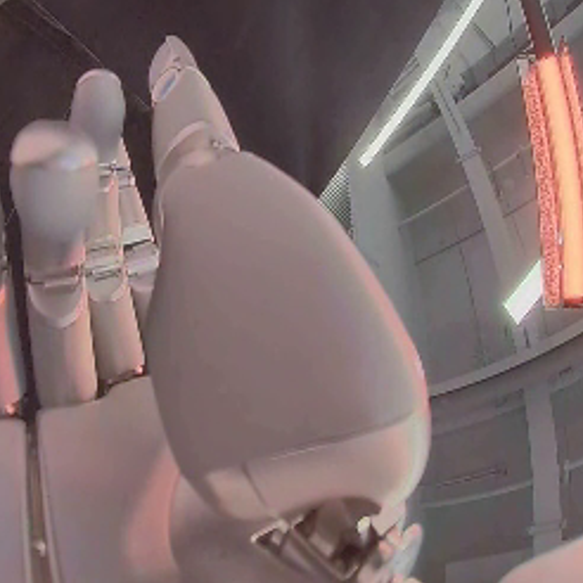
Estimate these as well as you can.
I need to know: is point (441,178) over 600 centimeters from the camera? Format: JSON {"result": false}
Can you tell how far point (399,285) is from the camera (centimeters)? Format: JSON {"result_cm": 253.0}
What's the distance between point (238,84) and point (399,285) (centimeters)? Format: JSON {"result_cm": 190.4}
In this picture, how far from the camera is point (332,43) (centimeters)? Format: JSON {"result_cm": 106.7}
